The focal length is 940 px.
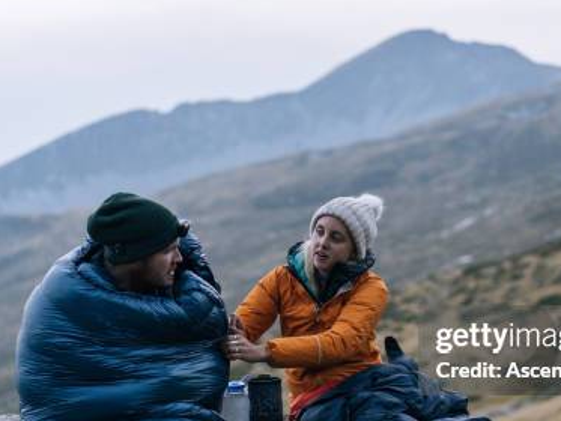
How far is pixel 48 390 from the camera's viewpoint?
18.1ft

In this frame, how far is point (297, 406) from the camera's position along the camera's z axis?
20.5ft

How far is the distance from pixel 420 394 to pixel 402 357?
34cm

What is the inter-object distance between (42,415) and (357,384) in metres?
1.95

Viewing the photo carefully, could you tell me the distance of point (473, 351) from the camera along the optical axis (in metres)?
34.9

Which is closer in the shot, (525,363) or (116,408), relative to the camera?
(116,408)

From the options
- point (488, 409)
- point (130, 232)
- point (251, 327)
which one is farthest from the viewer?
point (488, 409)

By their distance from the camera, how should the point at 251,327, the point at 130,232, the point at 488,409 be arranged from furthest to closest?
the point at 488,409 → the point at 251,327 → the point at 130,232

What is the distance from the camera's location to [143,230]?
537 cm

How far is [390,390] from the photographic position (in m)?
6.04

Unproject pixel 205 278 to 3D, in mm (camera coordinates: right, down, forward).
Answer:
(-506, 462, 6343)

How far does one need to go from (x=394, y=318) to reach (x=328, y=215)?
45.5 meters

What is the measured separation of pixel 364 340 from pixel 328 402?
47 centimetres

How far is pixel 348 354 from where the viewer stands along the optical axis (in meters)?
5.91

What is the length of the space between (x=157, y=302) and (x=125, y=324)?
8.6 inches

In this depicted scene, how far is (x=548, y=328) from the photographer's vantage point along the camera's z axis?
29.6 metres

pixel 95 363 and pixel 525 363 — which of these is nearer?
pixel 95 363

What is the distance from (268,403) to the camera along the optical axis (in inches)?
236

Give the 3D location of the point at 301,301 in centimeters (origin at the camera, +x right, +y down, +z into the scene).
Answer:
(14, 61, 628)

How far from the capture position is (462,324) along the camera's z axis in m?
42.0

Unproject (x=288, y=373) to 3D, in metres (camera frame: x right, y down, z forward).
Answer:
(0.05, 1.11, 6.37)

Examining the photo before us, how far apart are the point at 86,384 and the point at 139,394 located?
0.31 meters

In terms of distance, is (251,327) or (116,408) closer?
(116,408)
